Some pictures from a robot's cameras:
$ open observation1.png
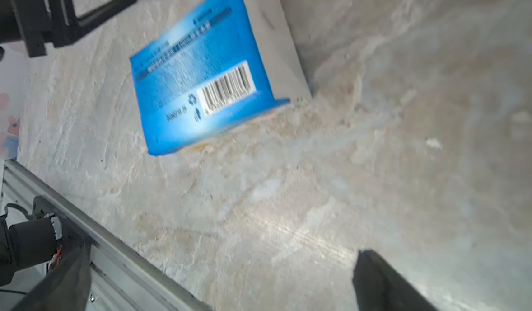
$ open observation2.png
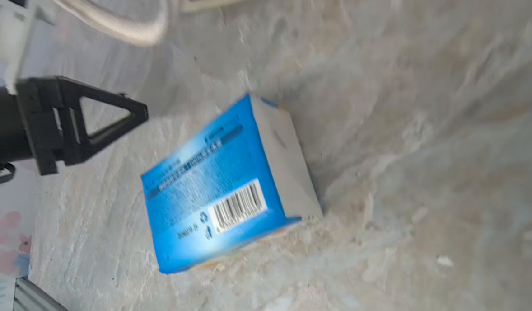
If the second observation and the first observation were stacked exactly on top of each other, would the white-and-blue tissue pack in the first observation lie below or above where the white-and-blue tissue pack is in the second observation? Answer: above
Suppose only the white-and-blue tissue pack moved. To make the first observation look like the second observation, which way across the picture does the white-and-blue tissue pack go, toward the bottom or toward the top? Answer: toward the bottom
